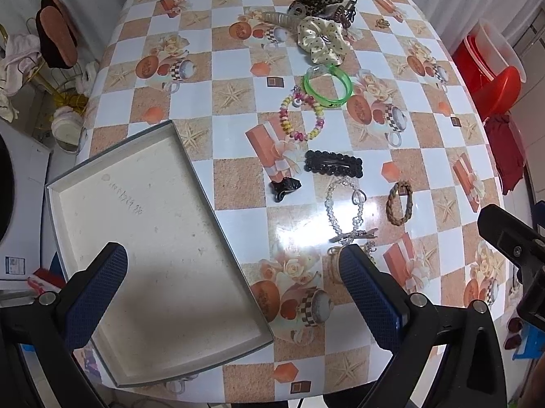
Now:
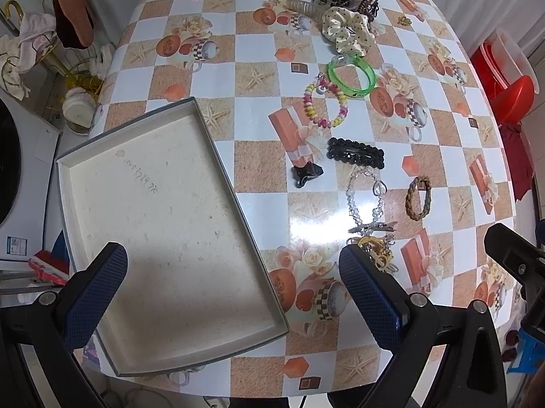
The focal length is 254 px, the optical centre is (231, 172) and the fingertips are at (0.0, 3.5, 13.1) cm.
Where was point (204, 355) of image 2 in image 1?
[196, 364]
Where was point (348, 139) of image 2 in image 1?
[325, 151]
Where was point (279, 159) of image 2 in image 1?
[257, 175]
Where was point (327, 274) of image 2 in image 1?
[309, 284]
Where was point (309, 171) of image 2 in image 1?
[286, 186]
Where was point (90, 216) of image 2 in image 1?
[81, 238]
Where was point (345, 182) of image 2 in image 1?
[324, 194]
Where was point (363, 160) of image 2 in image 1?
[341, 171]
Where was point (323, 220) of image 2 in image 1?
[303, 231]
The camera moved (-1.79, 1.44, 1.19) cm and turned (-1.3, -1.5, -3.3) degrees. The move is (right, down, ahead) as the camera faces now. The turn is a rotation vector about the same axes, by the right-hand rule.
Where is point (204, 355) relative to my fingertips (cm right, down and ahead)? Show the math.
Match in image 1: (196, 364)
Lens distortion: too large to triangulate
Estimated depth ≈ 23.0 cm
Right of the camera ≈ -3.1 cm
Down from the camera ≈ 20.7 cm
Offset = (right, down, depth) - fingertips = (-3.1, 20.7, 23.0) - (0.0, 3.5, 13.1) = (-3.1, 17.2, 9.9) cm
Between the fingers? no
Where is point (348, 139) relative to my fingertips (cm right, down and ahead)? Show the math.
Match in image 1: (325, 151)
Lens distortion: too large to triangulate
Estimated depth ≈ 30.1 cm
Right of the camera ≈ 15.1 cm
Down from the camera ≈ -4.2 cm
Offset = (right, down, depth) - fingertips = (15.1, -4.2, 30.1) - (0.0, 3.5, 13.1) = (15.1, -7.7, 17.0) cm
Between the fingers? no
